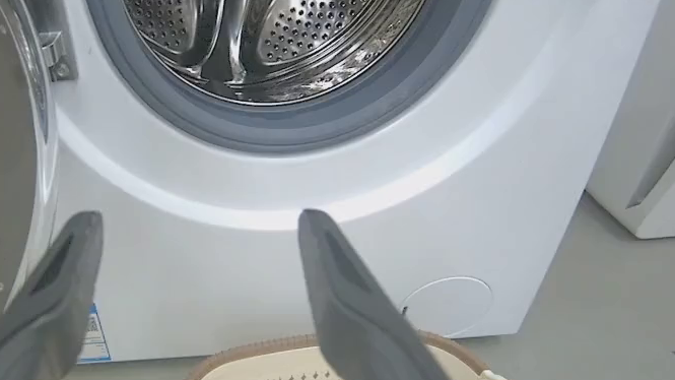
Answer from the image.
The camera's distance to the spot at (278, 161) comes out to 494 millimeters.
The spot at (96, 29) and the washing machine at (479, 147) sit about 371 millimeters from each other.
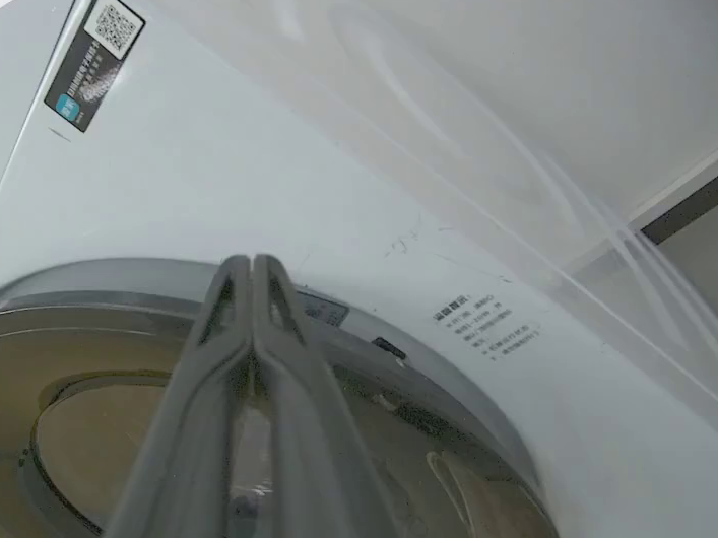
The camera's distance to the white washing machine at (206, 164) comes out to 230 millimeters.
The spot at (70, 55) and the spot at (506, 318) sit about 248 millimeters from each other.
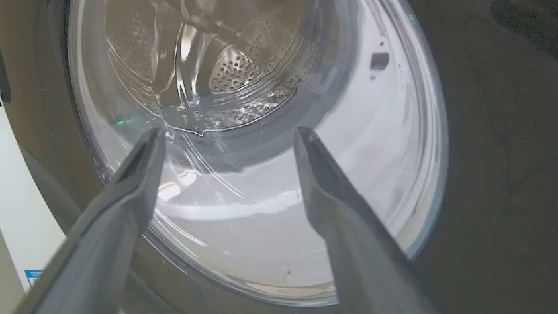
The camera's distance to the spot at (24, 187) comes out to 383 millimeters.
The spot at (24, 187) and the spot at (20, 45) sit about 203 millimeters from each other.
